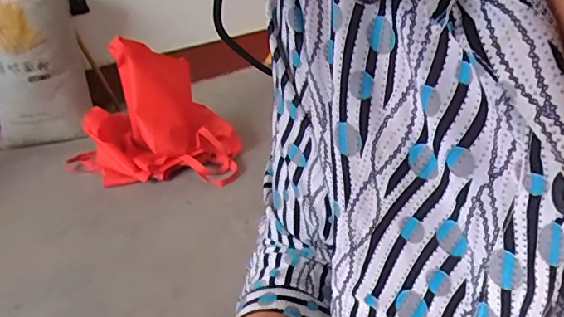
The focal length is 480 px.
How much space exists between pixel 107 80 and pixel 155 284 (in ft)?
4.176

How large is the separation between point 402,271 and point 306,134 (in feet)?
0.309

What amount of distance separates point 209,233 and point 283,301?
975 mm

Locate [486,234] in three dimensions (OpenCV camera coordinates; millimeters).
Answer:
(79, 29, 187)

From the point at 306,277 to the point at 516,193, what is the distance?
18.5 centimetres

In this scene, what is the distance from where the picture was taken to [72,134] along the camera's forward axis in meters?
2.398

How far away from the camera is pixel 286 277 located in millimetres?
327

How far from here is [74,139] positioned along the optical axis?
2.414m

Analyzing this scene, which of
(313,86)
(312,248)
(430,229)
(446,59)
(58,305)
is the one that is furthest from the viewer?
(58,305)

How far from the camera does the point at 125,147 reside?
5.315 feet

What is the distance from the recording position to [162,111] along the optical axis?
1.503 metres

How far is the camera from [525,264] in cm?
17.5

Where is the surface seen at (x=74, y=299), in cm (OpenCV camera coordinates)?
(-45.8, 31.2, 106.9)

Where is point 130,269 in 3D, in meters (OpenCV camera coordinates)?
(-0.359, 0.263, 1.149)

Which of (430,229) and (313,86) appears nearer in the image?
(430,229)

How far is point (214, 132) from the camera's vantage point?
1592 millimetres

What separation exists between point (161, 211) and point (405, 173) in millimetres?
1256

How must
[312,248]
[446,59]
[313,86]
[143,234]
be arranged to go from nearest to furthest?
1. [446,59]
2. [313,86]
3. [312,248]
4. [143,234]

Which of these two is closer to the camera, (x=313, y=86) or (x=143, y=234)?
(x=313, y=86)

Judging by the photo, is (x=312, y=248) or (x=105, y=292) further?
(x=105, y=292)

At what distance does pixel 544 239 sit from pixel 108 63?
223.7cm

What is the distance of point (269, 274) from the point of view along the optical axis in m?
0.334

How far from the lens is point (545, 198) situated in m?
0.166
